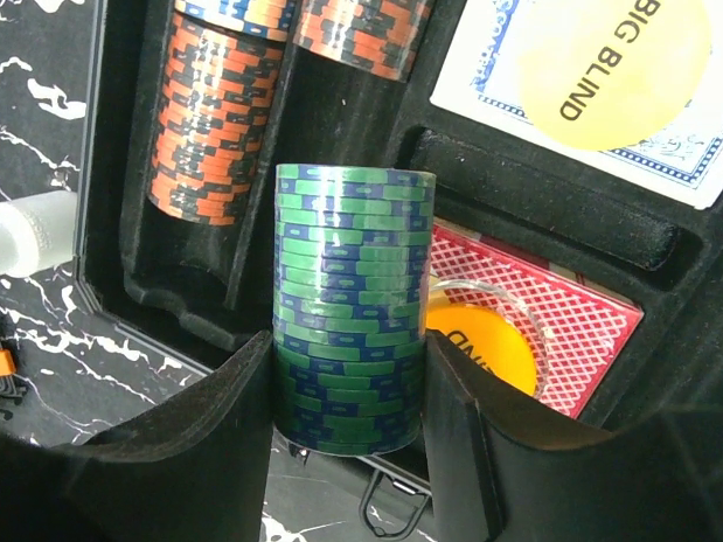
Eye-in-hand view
Query: Range to the point at (64, 367)?
Result: That's 305 mm.
Query: Seen from the camera, which is farther off, the point at (115, 217) or the point at (713, 301)?
Result: Farther: the point at (115, 217)
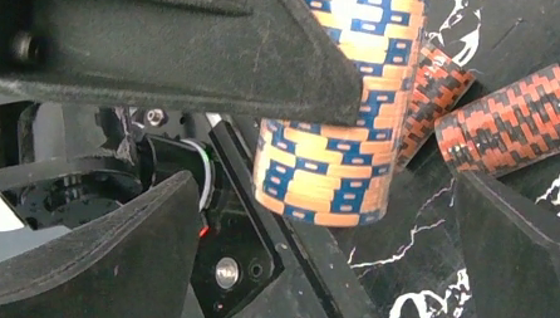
Query: Range to the point at (147, 67)?
Result: That's 121 mm.
Query: Seen from the camera, which is farther off, the point at (299, 3) or the point at (78, 179)?
Result: Farther: the point at (78, 179)
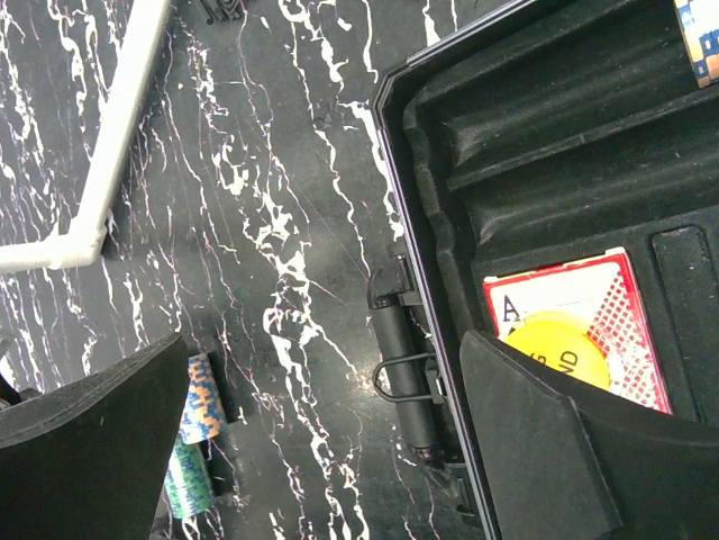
Query: Range to the point at (187, 75)?
Result: That's 389 mm.
Query: Seen from the camera, which is farther off, the point at (539, 441) or the point at (404, 496)?
Result: Farther: the point at (404, 496)
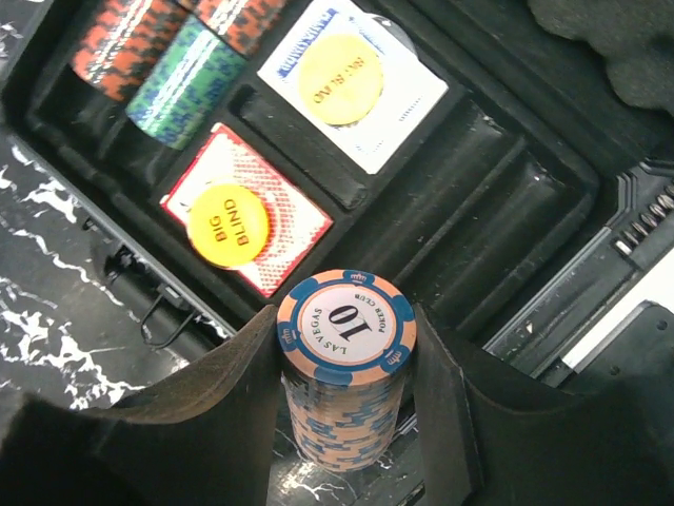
Query: Range to the point at (250, 249)?
Result: That's 272 mm.
Query: Seen from the camera, which is farther off, the point at (37, 76) or the point at (117, 356)?
Result: Farther: the point at (117, 356)
